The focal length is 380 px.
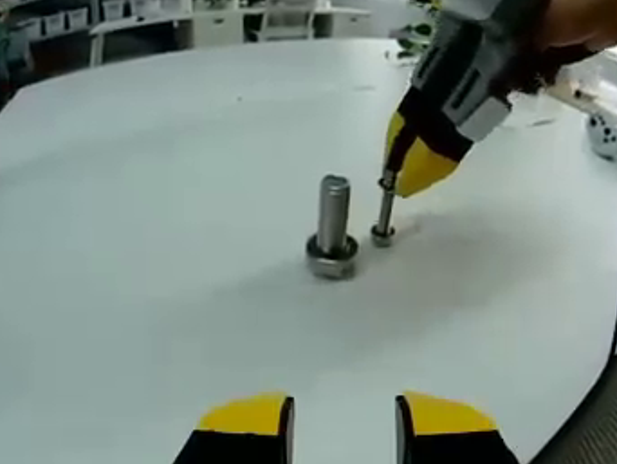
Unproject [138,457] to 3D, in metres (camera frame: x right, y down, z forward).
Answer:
(-0.087, 0.111, 0.152)

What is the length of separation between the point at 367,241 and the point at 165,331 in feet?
0.546

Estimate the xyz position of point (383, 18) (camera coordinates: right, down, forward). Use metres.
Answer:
(0.806, -2.401, 3.766)

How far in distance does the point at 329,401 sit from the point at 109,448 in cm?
12.1

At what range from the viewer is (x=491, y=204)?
1.162ft

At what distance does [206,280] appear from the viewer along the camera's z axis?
10.14 inches

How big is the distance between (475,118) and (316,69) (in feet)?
2.215

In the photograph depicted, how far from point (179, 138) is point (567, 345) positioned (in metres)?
0.469

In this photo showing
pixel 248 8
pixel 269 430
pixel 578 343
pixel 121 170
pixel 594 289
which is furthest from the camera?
pixel 248 8

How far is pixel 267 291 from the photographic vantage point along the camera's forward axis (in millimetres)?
252

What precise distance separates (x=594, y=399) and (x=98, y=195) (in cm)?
45.0

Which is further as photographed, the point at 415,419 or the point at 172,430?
the point at 172,430

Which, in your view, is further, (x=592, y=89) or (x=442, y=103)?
(x=592, y=89)

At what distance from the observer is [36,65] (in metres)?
3.976

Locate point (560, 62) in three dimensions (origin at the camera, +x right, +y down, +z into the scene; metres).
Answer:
(0.168, -0.116, 0.199)

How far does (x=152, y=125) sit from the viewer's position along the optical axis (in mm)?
497

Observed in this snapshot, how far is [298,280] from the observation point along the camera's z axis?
0.261 meters

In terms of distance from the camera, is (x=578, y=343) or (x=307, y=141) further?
(x=307, y=141)

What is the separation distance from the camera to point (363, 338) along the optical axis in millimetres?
222

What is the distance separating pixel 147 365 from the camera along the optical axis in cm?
19.8

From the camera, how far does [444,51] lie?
220mm

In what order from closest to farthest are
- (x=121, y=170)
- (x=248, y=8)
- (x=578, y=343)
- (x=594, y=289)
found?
(x=578, y=343), (x=594, y=289), (x=121, y=170), (x=248, y=8)

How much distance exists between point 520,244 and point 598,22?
20.4cm
